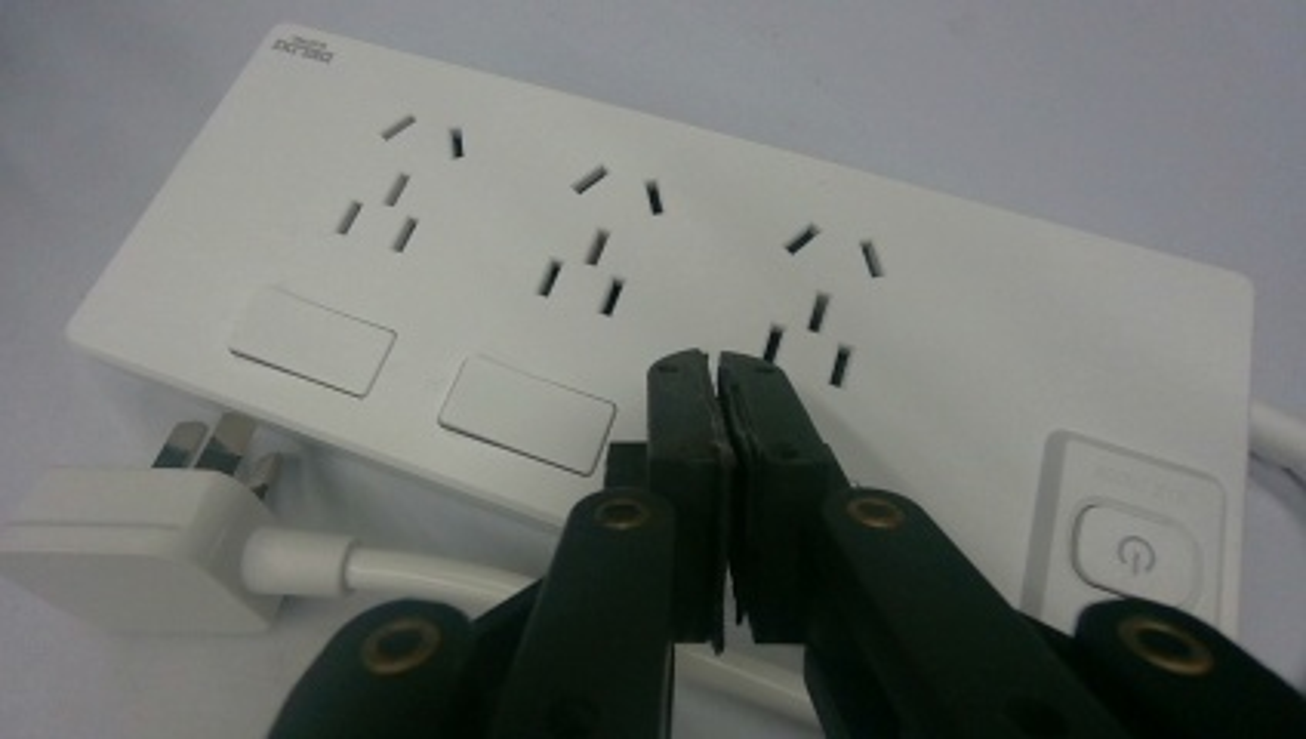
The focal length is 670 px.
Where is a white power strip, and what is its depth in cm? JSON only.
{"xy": [438, 238], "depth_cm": 13.2}
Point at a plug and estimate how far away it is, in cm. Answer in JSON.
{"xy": [124, 540], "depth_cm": 10.2}
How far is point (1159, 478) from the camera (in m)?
0.11
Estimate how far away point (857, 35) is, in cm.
17.7
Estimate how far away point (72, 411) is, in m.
0.15
